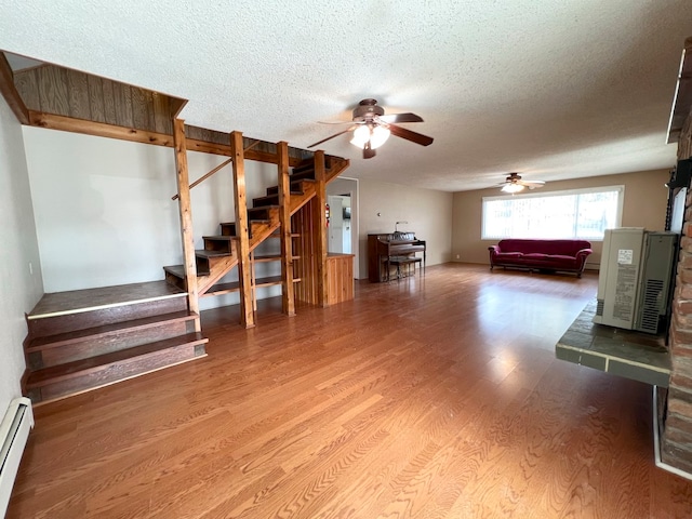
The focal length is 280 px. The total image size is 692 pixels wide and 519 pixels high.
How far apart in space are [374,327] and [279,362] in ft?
4.28

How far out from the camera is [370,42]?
5.59 ft

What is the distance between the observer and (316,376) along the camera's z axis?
2355 mm

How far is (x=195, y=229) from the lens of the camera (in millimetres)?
4125

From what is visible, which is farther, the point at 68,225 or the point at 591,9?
the point at 68,225

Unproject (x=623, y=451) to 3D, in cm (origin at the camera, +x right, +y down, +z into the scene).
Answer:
(151, 104, 153)

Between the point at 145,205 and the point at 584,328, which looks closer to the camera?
the point at 584,328

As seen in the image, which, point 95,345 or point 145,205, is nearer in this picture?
point 95,345

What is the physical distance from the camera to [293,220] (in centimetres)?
487

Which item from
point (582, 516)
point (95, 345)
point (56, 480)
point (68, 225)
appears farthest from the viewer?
point (68, 225)

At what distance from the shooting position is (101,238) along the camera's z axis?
11.1 feet

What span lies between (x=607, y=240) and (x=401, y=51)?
1.90 meters

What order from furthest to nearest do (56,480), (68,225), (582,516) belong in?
(68,225), (56,480), (582,516)

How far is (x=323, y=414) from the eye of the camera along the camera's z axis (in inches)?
74.1

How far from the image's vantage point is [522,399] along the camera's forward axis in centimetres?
201

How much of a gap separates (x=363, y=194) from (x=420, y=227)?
7.99ft

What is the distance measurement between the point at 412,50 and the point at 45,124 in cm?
381

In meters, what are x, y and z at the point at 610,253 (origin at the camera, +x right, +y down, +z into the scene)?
(1.81, -0.04, 1.93)

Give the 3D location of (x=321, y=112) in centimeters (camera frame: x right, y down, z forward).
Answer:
(-24, -146, 281)

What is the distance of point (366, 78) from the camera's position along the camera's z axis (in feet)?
6.97

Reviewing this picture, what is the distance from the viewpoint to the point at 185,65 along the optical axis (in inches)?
77.7

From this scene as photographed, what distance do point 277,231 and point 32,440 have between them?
364 centimetres

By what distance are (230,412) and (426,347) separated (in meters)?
1.88
